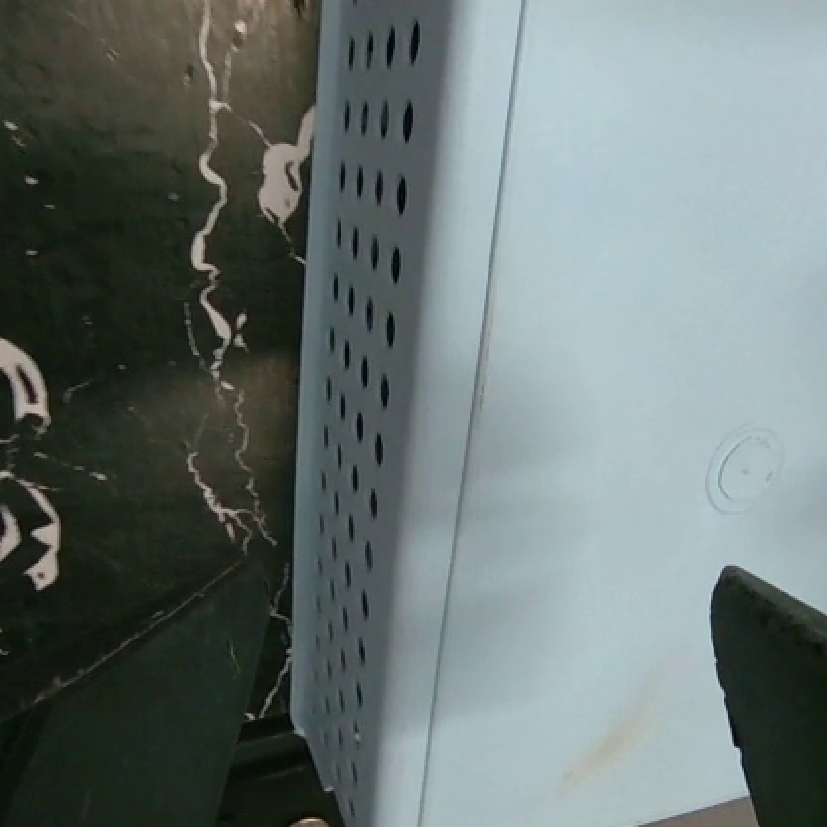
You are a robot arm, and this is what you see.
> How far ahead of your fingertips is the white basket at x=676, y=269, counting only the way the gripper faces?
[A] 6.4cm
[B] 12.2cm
A
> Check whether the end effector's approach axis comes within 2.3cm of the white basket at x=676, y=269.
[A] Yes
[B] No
B
